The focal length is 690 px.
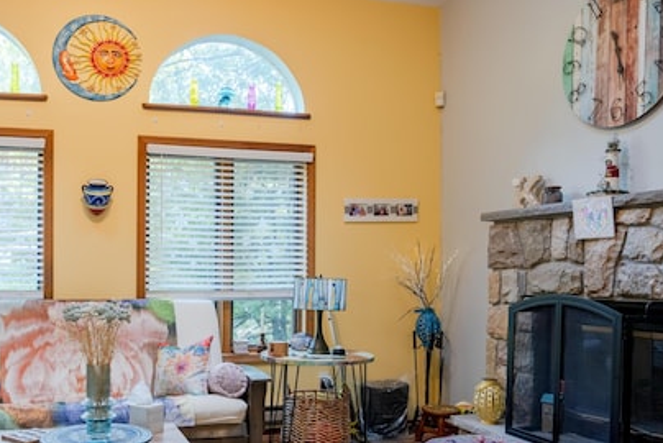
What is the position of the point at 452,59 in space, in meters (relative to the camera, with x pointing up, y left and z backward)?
(1.25, -0.93, -5.46)

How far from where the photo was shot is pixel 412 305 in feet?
17.7

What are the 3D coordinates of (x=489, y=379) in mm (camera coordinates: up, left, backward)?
(-980, -973, -4302)

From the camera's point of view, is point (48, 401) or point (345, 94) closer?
point (48, 401)

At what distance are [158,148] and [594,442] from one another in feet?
10.7

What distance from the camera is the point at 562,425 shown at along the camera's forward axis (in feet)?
12.0

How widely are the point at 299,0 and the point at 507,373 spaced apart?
3.07 metres

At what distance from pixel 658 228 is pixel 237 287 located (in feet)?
9.25

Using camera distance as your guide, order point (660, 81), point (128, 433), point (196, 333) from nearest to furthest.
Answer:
point (128, 433) → point (660, 81) → point (196, 333)

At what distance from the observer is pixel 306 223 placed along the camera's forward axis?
5.16m

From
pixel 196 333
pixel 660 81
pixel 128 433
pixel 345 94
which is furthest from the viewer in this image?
pixel 345 94

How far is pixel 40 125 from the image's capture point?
4562mm

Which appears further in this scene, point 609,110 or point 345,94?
point 345,94

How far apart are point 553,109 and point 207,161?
7.70 feet

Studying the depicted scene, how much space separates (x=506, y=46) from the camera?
4.82 metres

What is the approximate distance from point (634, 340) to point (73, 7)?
402 centimetres

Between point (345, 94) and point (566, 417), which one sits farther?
point (345, 94)

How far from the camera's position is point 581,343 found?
3606 mm

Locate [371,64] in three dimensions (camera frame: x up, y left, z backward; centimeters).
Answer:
(120, -30, -539)

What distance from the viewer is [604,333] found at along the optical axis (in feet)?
11.3

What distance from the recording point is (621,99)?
3802 mm

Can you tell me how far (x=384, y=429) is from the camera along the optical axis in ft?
16.1

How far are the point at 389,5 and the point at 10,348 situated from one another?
370 centimetres
